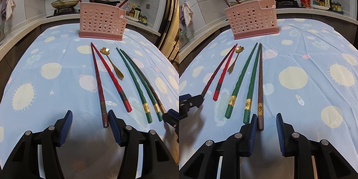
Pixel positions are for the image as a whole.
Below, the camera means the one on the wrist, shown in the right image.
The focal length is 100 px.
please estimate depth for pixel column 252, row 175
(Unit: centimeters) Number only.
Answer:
8.0
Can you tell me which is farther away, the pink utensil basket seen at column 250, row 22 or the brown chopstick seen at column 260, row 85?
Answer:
pink utensil basket
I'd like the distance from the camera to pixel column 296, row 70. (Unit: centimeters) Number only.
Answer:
17.6
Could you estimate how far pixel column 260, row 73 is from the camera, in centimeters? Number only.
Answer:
18.4
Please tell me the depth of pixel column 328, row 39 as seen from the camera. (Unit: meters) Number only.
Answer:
0.252
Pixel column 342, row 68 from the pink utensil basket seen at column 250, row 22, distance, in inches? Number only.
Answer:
12.9
